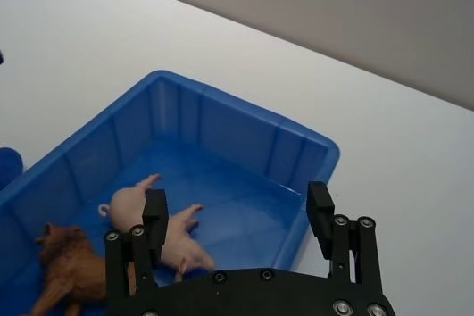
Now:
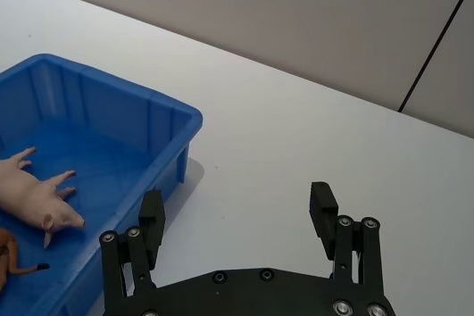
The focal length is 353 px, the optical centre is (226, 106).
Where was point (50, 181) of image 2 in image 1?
[179, 216]
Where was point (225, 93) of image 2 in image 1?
[332, 106]
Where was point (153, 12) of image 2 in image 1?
[244, 11]
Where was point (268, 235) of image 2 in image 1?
[406, 281]
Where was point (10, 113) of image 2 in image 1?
[129, 133]
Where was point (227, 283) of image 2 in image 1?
on the gripper
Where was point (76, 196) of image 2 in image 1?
[198, 228]
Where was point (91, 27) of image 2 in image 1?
[183, 27]
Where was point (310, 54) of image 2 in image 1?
[425, 64]
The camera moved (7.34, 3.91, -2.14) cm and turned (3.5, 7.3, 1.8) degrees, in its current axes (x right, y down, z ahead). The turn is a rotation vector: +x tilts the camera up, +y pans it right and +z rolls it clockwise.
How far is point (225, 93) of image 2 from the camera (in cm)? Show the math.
In image 1: (332, 106)
Lens distortion: small
With the camera's turn undone = (332, 106) rotated by (-3.5, -7.3, -1.8) degrees = (285, 125)
Shift in x = 285 − 225 = 60 px
Pixels from centre = 285 − 226 = 59 px
Depth = (focal length × move right − pixels from centre × move ahead) ÷ shift = (353 × 7.34 − 59 × (-2.14)) ÷ 60 = (2591.02 − (-126.26)) ÷ 60 = 2717.28 ÷ 60 = 45.3 cm
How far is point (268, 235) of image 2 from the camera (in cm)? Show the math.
In image 1: (406, 281)
Lens distortion: small
With the camera's turn undone = (406, 281) rotated by (-3.5, -7.3, -1.8) degrees = (363, 293)
Shift in x = 363 − 268 = 95 px
Pixels from centre = 363 − 226 = 137 px
Depth = (focal length × move right − pixels from centre × move ahead) ÷ shift = (353 × 7.34 − 137 × (-2.14)) ÷ 95 = (2591.02 − (-293.18)) ÷ 95 = 2884.2 ÷ 95 = 30.4 cm
